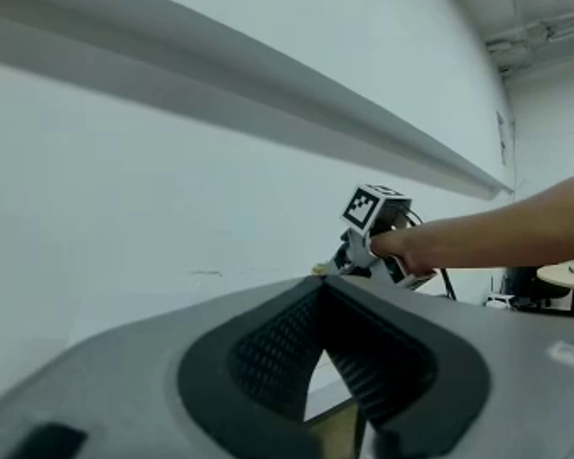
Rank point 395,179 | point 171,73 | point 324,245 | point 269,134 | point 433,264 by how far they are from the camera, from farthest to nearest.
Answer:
point 395,179 → point 324,245 → point 269,134 → point 171,73 → point 433,264

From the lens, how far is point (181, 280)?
0.585 meters

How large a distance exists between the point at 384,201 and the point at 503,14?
344.4 centimetres

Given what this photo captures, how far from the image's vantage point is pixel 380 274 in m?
0.351

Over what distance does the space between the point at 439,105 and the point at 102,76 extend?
1368 mm

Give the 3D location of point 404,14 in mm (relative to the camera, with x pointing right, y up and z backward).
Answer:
(551, 990, -834)

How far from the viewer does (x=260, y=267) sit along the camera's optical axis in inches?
27.40

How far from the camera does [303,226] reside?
0.759m

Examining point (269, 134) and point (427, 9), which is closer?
point (269, 134)

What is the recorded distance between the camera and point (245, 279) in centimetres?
67.5

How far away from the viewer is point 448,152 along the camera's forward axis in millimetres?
1159

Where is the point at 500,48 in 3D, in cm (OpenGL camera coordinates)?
(276.3, 215.8, -202.8)

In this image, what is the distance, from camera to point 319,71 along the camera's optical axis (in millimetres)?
596

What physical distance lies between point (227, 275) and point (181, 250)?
0.427 ft

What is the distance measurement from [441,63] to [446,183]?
717 millimetres

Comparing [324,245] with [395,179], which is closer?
[324,245]

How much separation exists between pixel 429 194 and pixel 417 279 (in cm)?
107.6

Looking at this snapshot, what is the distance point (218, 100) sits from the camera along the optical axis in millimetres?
563

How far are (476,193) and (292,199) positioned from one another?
1787 mm

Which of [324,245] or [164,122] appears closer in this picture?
[164,122]

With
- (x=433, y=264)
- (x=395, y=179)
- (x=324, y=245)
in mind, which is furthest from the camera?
(x=395, y=179)

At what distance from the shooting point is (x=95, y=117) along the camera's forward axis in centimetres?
42.7

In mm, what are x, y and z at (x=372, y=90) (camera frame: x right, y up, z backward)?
(283, 455, -726)
